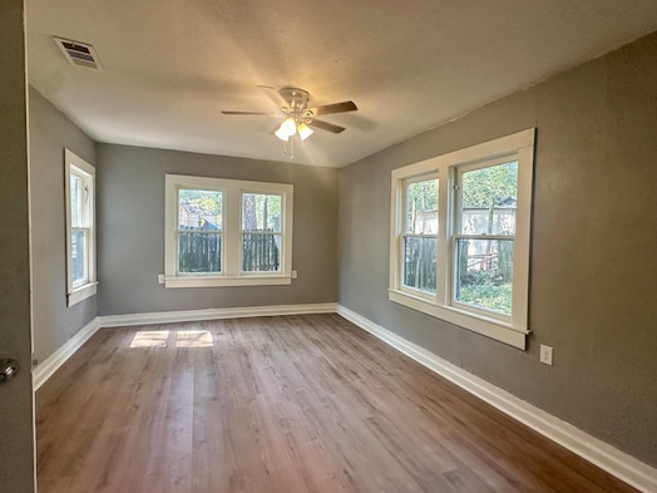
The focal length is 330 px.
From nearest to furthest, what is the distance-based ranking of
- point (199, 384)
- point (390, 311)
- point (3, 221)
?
point (3, 221) → point (199, 384) → point (390, 311)

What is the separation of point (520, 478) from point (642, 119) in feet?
6.68

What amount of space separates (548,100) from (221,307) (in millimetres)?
4475

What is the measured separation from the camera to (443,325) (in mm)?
3172

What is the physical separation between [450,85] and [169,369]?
3387mm

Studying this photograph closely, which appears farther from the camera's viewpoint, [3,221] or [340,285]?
[340,285]

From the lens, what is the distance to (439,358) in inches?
126

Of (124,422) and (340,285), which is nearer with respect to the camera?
(124,422)

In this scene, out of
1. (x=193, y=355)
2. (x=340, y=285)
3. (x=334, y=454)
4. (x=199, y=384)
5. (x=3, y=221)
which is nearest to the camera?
(x=3, y=221)

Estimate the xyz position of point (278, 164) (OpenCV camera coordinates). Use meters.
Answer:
(-0.77, -1.26, 5.12)

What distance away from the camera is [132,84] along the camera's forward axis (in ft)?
8.19

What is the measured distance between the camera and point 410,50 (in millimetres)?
1969

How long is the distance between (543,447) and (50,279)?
13.4 feet

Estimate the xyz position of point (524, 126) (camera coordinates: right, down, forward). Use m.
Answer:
(1.42, -0.87, 2.41)

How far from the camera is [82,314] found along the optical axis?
3751 millimetres

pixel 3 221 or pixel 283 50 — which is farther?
pixel 283 50

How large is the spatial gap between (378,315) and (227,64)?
10.7 feet

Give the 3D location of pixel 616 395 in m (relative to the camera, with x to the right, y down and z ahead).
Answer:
(1.62, 0.84, 1.89)

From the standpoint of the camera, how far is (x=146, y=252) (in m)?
4.49

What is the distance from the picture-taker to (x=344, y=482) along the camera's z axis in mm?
1737

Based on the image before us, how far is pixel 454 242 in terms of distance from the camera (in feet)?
10.2

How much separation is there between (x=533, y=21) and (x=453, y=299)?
86.2 inches

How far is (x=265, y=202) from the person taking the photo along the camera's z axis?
513cm
